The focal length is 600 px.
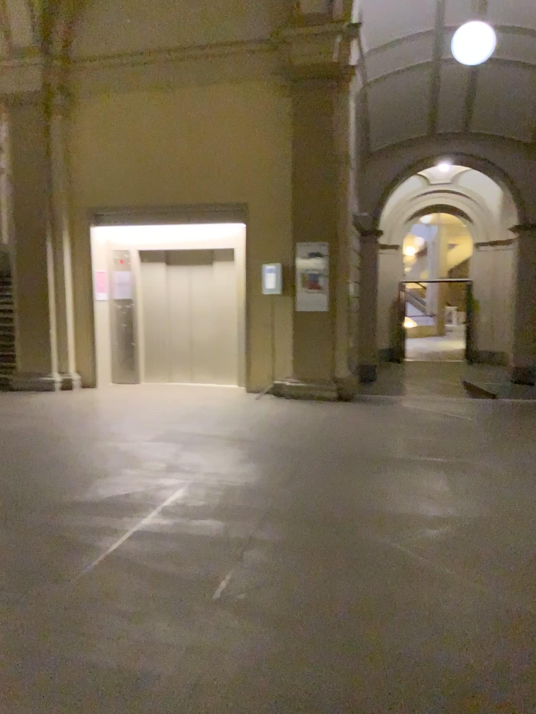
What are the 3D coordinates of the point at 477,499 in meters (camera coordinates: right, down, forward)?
(1.41, 1.01, 3.99)

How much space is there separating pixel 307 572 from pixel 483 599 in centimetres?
82

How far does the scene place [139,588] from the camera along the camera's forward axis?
278cm

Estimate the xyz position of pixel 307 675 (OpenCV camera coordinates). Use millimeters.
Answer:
(146, 1186, 2166)

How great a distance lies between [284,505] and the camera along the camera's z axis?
153 inches

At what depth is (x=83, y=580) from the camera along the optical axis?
286cm

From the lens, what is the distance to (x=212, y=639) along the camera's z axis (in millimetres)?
2385

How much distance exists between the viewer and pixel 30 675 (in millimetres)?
2174

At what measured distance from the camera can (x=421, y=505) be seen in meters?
3.88

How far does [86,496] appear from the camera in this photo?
4031 mm

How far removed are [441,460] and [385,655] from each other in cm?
278

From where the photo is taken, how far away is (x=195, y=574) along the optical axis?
9.58ft

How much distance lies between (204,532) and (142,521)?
0.42 metres

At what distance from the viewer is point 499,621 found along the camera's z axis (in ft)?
8.20

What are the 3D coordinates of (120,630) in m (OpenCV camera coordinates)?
(-0.60, 1.15, 2.44)
